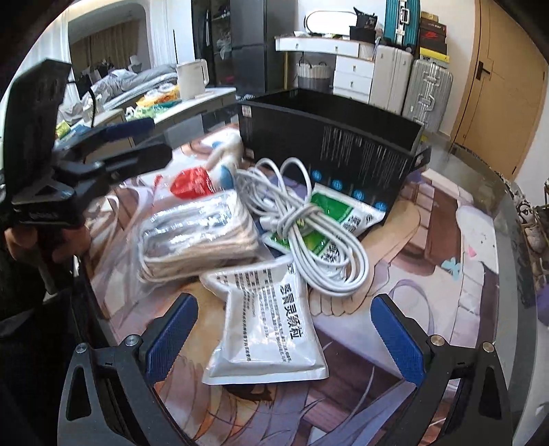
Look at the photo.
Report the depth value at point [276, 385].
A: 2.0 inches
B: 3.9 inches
B
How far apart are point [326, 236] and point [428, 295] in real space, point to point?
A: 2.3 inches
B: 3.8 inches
B
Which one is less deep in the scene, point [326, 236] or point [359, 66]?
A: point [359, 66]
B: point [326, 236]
B
